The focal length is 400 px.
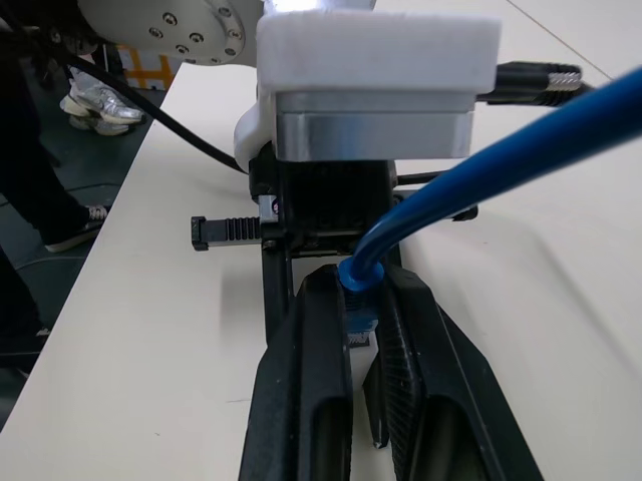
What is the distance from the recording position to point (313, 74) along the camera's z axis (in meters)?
0.07

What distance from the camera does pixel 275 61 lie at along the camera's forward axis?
7.4cm

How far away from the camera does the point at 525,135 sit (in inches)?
1.90

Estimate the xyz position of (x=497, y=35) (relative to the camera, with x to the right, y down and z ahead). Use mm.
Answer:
(35, -41, 76)

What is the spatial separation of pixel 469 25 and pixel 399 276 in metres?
0.05

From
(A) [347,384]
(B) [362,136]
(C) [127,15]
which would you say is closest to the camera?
(A) [347,384]

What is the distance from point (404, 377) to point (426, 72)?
0.06m

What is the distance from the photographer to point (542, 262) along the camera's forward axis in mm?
226

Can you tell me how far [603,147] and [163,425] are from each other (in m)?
0.18

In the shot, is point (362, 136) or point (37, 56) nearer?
point (362, 136)

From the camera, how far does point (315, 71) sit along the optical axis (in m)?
0.07

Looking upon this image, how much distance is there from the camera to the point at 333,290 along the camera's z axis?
79 mm

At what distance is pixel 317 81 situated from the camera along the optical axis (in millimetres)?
75

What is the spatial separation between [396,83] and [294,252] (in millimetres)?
76

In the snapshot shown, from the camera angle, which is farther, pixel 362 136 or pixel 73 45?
pixel 73 45

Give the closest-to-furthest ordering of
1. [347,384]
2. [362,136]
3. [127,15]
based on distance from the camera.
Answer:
1. [347,384]
2. [362,136]
3. [127,15]

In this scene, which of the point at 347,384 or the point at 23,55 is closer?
the point at 347,384

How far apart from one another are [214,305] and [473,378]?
156 mm

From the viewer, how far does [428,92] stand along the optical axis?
0.08 metres

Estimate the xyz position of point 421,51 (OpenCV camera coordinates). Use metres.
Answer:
(0.020, -0.037, 0.075)

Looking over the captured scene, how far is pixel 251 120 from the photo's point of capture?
133 mm

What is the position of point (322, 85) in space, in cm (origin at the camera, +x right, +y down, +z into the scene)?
(0.1, -3.0, 7.6)
